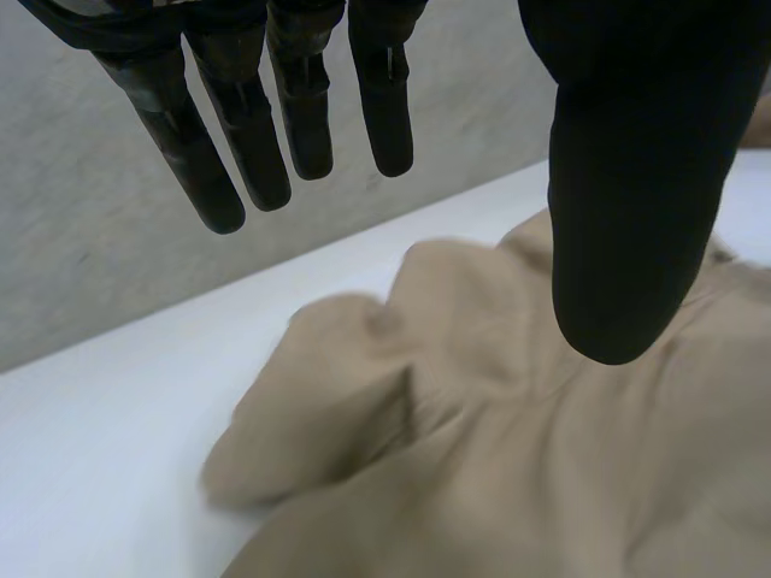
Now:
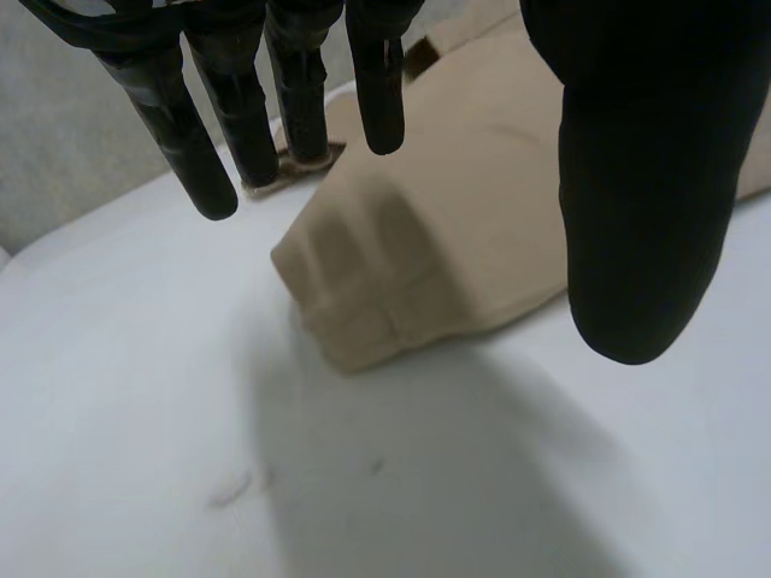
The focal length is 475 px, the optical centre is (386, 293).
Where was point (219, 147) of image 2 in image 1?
[74, 345]
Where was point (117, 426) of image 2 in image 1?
out of view
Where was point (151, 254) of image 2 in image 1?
out of view
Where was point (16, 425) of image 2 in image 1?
out of view
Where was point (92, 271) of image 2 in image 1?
out of view
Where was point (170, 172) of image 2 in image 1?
[7, 374]
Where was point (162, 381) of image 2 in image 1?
out of view
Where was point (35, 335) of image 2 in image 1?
out of view
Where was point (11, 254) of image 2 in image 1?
out of view
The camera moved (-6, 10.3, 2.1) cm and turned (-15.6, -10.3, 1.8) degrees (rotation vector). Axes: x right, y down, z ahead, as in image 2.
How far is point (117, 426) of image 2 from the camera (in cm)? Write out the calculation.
Same point in image 1: out of view, so can't triangulate
Depth by eye ≈ 29.2 cm
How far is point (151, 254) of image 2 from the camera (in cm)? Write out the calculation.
Same point in image 1: out of view, so can't triangulate
Depth by eye ≈ 44.6 cm
